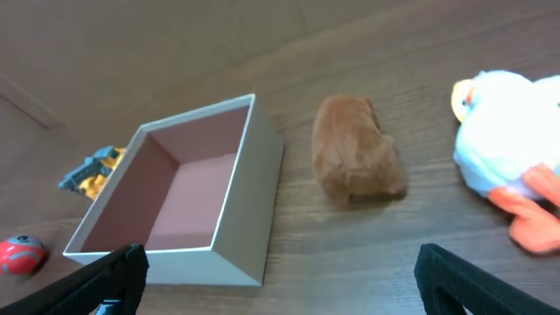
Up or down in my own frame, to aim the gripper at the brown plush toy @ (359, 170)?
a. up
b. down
b
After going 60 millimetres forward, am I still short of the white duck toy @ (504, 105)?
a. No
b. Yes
b
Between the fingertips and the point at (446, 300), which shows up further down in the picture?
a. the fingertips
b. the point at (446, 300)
b
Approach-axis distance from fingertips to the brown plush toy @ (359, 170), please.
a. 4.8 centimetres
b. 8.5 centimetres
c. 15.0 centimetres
c
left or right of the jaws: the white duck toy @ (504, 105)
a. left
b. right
b
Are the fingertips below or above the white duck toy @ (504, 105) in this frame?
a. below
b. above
a
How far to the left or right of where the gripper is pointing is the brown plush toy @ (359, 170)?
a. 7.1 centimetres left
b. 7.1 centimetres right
b
